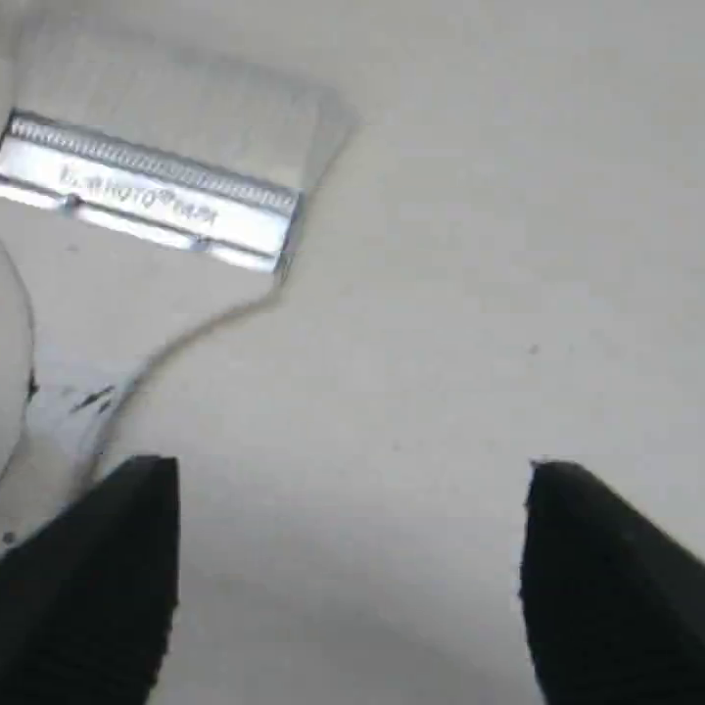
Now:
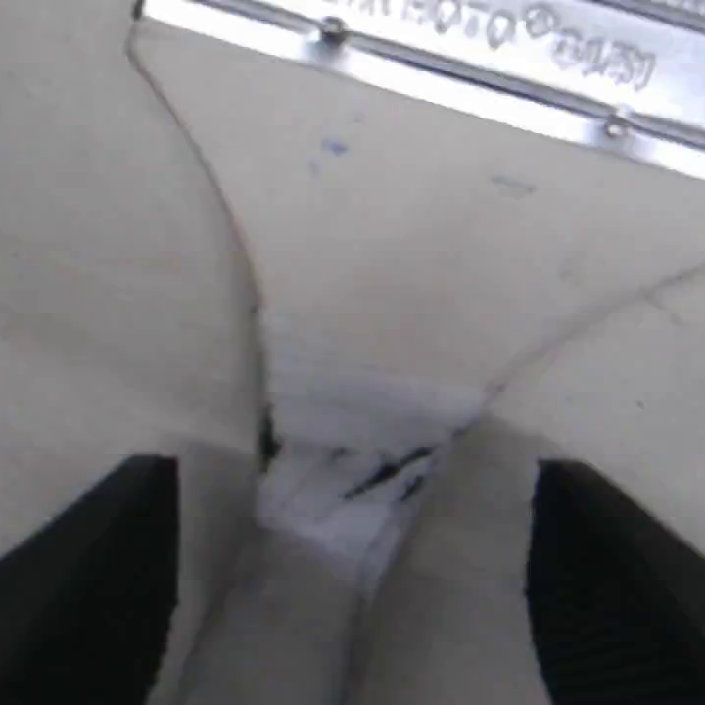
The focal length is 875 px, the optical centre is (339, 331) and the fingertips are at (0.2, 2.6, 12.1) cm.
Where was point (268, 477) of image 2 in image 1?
[31, 404]
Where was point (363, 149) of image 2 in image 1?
[86, 252]
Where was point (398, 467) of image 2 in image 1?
[97, 396]
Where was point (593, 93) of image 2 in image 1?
[190, 228]
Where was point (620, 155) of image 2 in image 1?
[204, 254]
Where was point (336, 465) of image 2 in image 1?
[66, 396]
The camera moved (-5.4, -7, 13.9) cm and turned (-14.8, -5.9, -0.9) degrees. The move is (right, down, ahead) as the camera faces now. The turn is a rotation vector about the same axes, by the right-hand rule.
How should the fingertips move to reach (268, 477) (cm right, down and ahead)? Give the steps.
Match in image 1: (31, 404)
Lens distortion: small
Without the rotation = (31, 404) rotated by (14.8, 5.9, 0.9) degrees = (127, 173)
Parallax in y = 173 - 477 = -304 px
Pixels from centre = 173 - 331 = -158 px
Depth = (focal length × move down - pixels from centre × move ahead) / parallax = (875 × (-7) - (-158) × 13.9) / (-304) = (-6125 - (-2196.2)) / (-304) = -3928.8 / (-304) = 12.9 cm
Right of the camera = (x - centre x) × depth / focal length = (268 - 339) × 12.9 / 875 = -1.0 cm
Down from the camera = (y - centre y) × depth / focal length = (477 - 331) × 12.9 / 875 = 2.2 cm
Offset = (right, down, depth) - fingertips = (-1.0, 2.2, 12.9) - (0.2, 2.6, 12.1) = (-1.2, -0.4, 0.8) cm
Between the fingers? maybe
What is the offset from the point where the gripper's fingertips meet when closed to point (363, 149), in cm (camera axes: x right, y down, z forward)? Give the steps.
Match in image 1: (86, 252)
Lens distortion: small
Without the rotation = (86, 252) rotated by (14.8, 5.9, 0.9) degrees = (173, 15)
Parallax in x = 173 - 363 = -190 px
Pixels from centre = 173 - 339 = -166 px
Depth = (focal length × move right - pixels from centre × move ahead) / parallax = (875 × (-5.4) - (-166) × 13.9) / (-190) = (-4725 - (-2307.4)) / (-190) = -2417.6 / (-190) = 12.7 cm
Right of the camera = (x - centre x) × depth / focal length = (363 - 339) × 12.7 / 875 = 0.3 cm
Down from the camera = (y - centre y) × depth / focal length = (149 - 331) × 12.7 / 875 = -2.6 cm
Offset = (right, down, depth) - fingertips = (0.3, -2.6, 12.7) - (0.2, 2.6, 12.1) = (0.1, -5.2, 0.6) cm
Between the fingers? no
